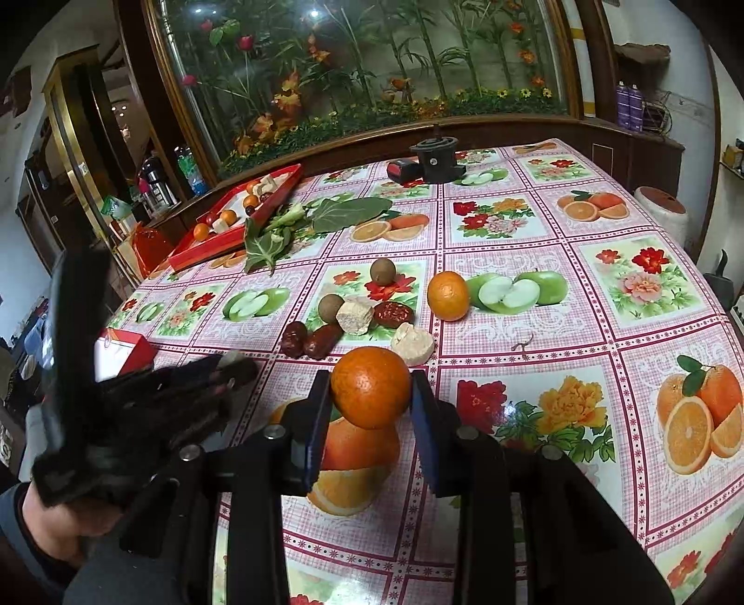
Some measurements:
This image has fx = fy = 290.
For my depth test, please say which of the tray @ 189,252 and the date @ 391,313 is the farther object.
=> the tray
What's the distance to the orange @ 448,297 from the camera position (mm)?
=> about 177 millimeters
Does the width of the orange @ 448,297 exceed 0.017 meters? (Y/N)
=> Y
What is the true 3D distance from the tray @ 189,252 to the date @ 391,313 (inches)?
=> about 15.1 inches
